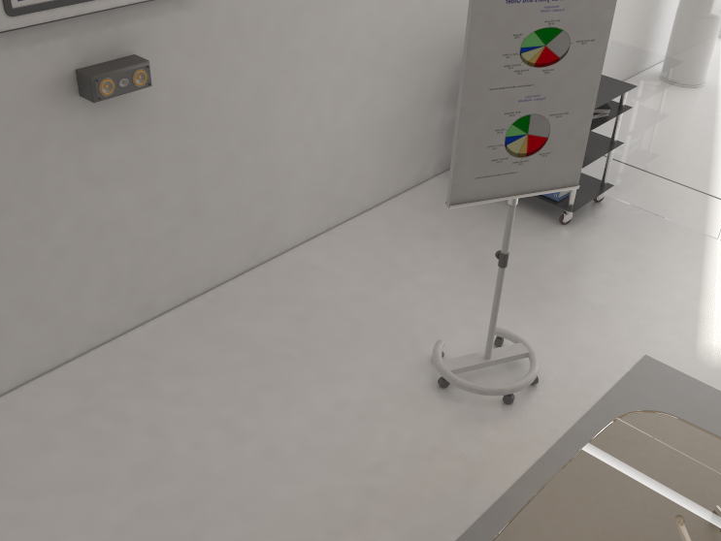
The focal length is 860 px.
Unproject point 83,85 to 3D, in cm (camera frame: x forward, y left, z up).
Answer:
(376, 117, 78)

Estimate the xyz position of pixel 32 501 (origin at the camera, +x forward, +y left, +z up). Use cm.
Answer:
(359, 135, -96)

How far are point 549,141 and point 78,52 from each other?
203 cm

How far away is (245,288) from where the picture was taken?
4948 millimetres

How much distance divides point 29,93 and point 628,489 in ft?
9.19

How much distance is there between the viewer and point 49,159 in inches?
151

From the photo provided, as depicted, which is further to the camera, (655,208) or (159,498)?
(655,208)

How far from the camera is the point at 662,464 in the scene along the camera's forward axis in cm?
288

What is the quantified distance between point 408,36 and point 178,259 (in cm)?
201

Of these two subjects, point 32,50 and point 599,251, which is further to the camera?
point 599,251

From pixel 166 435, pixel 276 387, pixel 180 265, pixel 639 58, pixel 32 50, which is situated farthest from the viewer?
pixel 639 58

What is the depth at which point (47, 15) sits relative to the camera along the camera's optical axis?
351 cm

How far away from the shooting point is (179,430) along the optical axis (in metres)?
3.96

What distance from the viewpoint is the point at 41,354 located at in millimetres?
4207

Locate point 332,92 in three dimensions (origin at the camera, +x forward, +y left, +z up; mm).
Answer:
(5042, 159, 1027)

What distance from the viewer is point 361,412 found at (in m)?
4.11

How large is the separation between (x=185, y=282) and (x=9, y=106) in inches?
57.0

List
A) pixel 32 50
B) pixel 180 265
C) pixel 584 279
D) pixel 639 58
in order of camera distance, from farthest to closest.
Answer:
1. pixel 639 58
2. pixel 584 279
3. pixel 180 265
4. pixel 32 50

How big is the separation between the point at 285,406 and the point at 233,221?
1224 millimetres

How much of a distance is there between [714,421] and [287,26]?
117 inches

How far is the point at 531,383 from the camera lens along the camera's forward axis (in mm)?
4211

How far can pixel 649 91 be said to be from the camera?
5.60 m

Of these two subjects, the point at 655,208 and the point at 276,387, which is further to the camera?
the point at 655,208
